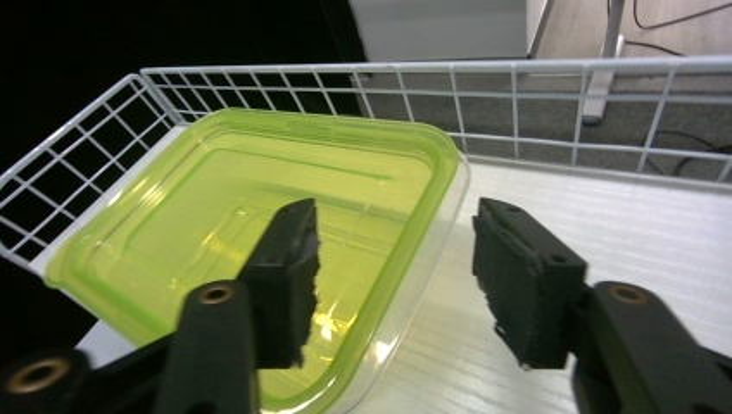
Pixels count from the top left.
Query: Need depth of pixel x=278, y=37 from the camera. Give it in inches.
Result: 50.8 inches.
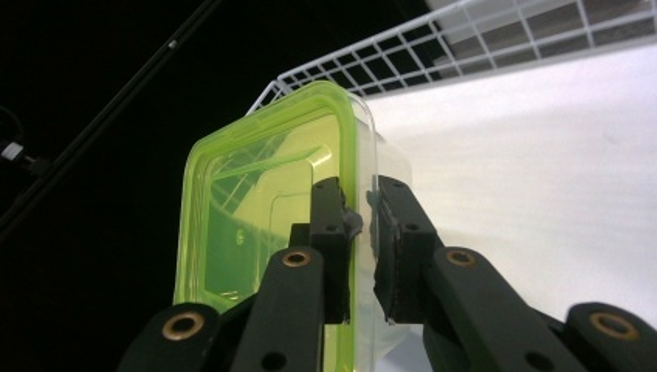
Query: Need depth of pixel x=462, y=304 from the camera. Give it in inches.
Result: 2.3 inches.
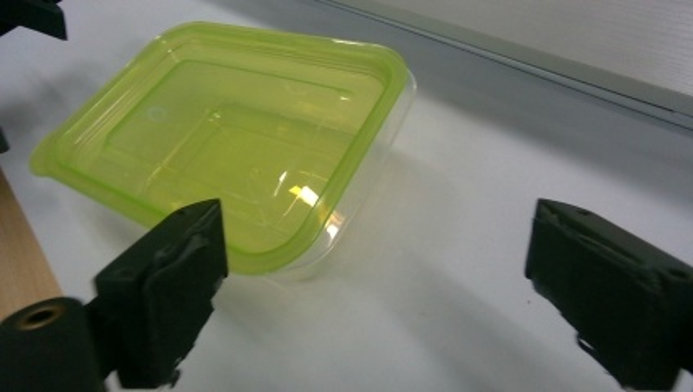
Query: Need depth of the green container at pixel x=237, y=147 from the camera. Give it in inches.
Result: 7.9 inches.
